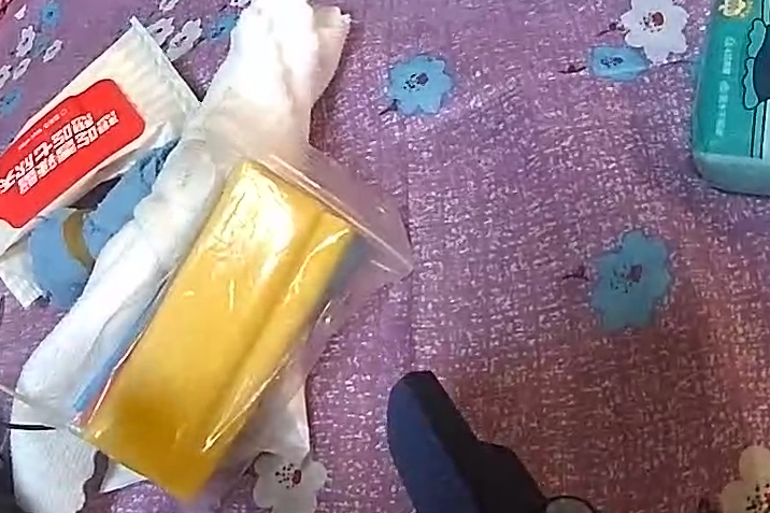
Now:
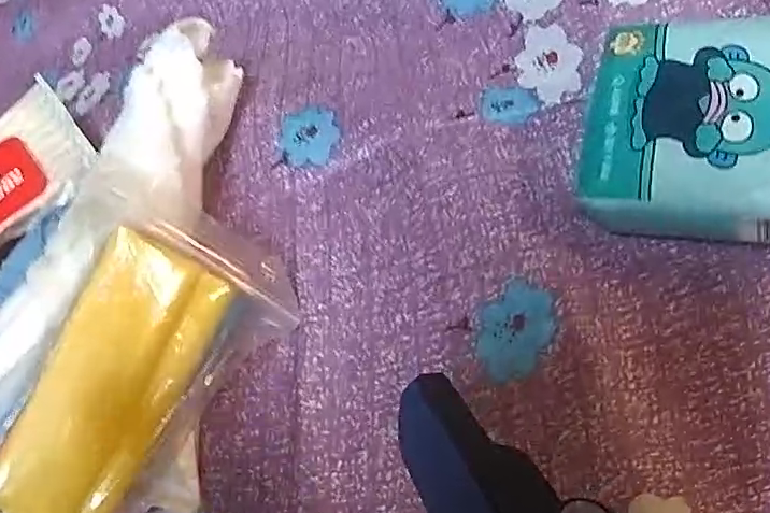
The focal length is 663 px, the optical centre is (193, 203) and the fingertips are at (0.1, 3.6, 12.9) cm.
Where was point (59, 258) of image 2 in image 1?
[170, 196]
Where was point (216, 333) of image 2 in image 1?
[334, 276]
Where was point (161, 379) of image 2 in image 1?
[278, 321]
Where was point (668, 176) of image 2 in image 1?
out of view
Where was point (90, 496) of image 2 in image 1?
[194, 443]
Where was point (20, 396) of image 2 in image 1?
[127, 339]
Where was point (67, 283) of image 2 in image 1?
[178, 222]
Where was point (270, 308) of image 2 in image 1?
[386, 252]
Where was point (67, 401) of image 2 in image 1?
[174, 346]
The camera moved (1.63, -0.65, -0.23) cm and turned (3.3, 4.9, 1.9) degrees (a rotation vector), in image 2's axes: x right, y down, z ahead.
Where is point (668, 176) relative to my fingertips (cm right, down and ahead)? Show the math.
In image 1: out of view, so can't triangulate
Depth ≈ 11.3 cm
Right of the camera ≈ 10.0 cm
Down from the camera ≈ -0.6 cm
From the fingertips = (right, down, depth) − fingertips = (10.0, -0.6, 11.3) − (0.1, 3.6, 12.9) = (9.9, -4.2, -1.6) cm
If I closed now, would that point be between the fingertips? no
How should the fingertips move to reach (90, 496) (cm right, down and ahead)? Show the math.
In image 1: (194, 443)
Lens distortion: too large to triangulate
Depth ≈ 15.0 cm
Right of the camera ≈ -2.5 cm
Down from the camera ≈ 7.2 cm
From the fingertips = (right, down, depth) − fingertips = (-2.5, 7.2, 15.0) − (0.1, 3.6, 12.9) = (-2.6, 3.6, 2.1) cm
If I closed now, would that point be between the fingertips? no
